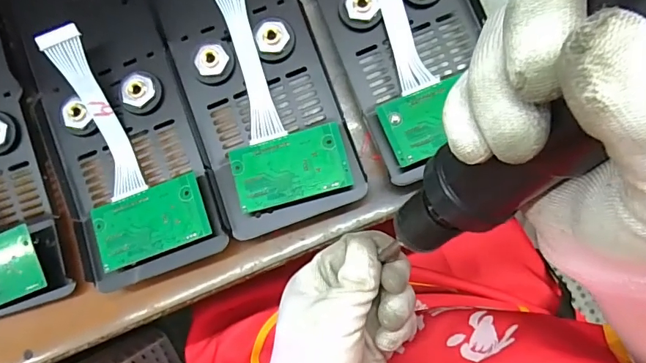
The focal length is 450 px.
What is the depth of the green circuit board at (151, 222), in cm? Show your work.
Opposite edges: (96, 244), (204, 203)
True span ~ 7.6 cm
Span in the image = sqrt((204 - 96)**2 + (244 - 203)**2) = 116 px
Depth = focal length * true span / span in the image = 450 * 7.6 / 116 = 29.5 cm
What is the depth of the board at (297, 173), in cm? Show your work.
Opposite edges: (234, 184), (346, 153)
True span ~ 7.5 cm
Span in the image = sqrt((346 - 234)**2 + (184 - 153)**2) = 116 px
Depth = focal length * true span / span in the image = 450 * 7.5 / 116 = 29.1 cm
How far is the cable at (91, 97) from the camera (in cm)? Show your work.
Opposite edges: (53, 29), (133, 195)
True span ~ 12.2 cm
Span in the image = sqrt((133 - 53)**2 + (195 - 29)**2) = 184 px
Depth = focal length * true span / span in the image = 450 * 12.2 / 184 = 29.8 cm
